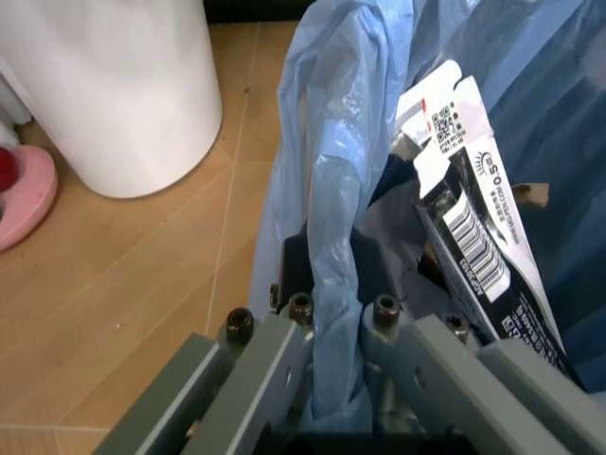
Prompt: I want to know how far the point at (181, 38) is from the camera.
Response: About 52.2 cm

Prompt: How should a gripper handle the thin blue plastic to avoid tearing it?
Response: Grip a gathered fold and lift slowly.

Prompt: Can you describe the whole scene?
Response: A gripper with grey fingers is around a gathered part of a translucent blue plastic bag, which has an opened black and white package with a barcode in it. To the left, a white rounded container stands on a light wood-look floor. A pink item with something red on it is partly visible at the left edge.

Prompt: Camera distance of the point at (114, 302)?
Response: About 51.4 cm

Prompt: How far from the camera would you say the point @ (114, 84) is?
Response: About 47.6 cm

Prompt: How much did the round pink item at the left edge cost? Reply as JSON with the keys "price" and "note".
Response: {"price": null, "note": "The photo doesn't show what it cost, so I can't tell."}

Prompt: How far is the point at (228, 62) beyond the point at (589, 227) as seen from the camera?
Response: About 64.9 cm

